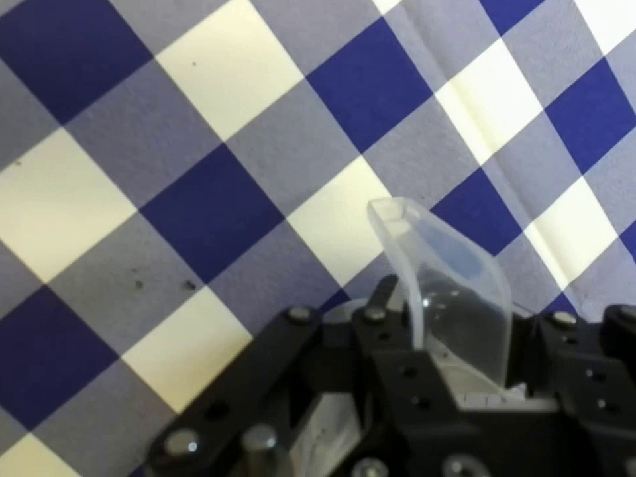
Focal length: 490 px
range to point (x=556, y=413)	93 mm.
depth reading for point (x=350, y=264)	218 mm.
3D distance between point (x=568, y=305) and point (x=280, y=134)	170 mm.
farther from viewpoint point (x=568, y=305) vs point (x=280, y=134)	Point (x=568, y=305).
